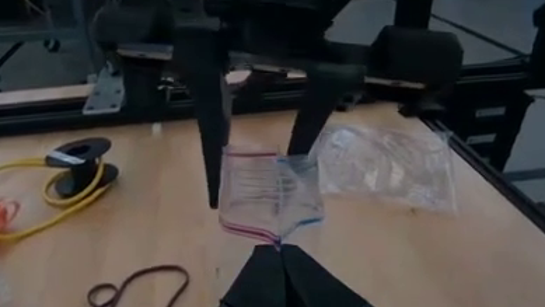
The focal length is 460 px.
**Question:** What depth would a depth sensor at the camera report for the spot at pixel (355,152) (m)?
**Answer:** roughly 0.521 meters

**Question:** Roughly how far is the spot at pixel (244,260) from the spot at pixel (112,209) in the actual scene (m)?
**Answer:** roughly 0.153 meters

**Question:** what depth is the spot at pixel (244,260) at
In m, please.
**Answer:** roughly 0.368 meters

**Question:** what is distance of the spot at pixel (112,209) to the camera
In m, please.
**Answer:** roughly 0.434 meters

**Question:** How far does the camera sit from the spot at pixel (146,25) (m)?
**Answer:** roughly 0.226 meters

